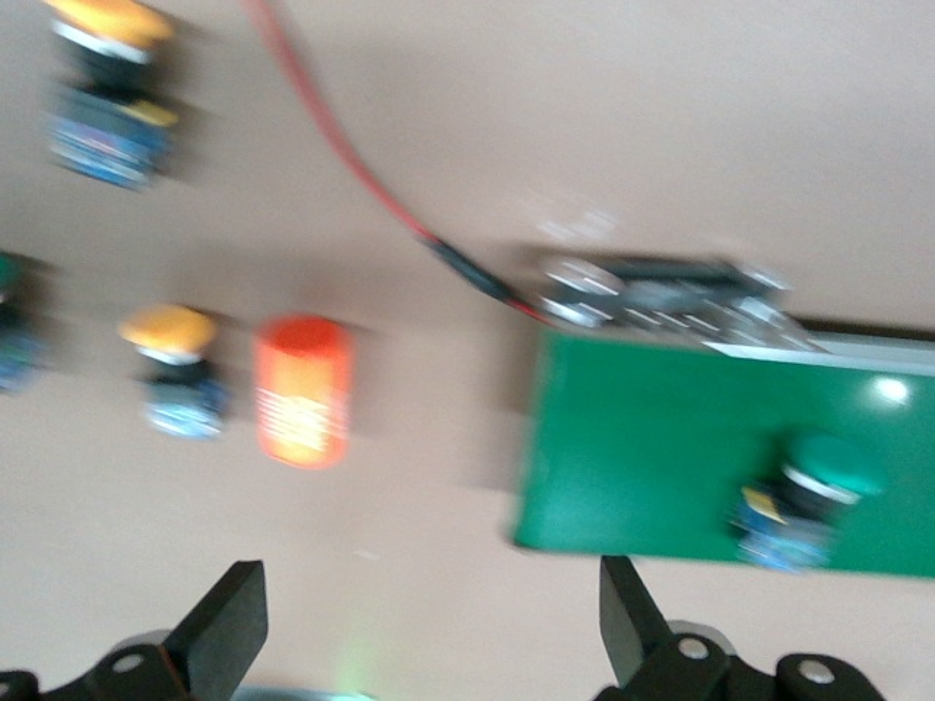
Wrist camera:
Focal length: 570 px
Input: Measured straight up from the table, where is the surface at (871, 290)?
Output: roughly 0.0 centimetres
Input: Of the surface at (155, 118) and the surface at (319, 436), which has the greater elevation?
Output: the surface at (319, 436)
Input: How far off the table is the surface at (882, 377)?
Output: roughly 7.0 centimetres
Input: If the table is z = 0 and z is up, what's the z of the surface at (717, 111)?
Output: roughly 0.0 centimetres
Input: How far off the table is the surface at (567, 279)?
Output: roughly 6.4 centimetres
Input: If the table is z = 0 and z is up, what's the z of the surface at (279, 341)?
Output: roughly 3.1 centimetres
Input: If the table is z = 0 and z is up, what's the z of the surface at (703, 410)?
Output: roughly 7.0 centimetres
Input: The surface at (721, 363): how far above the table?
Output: roughly 7.0 centimetres
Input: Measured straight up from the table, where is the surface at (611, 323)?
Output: roughly 6.3 centimetres
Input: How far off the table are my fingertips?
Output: roughly 19.6 centimetres
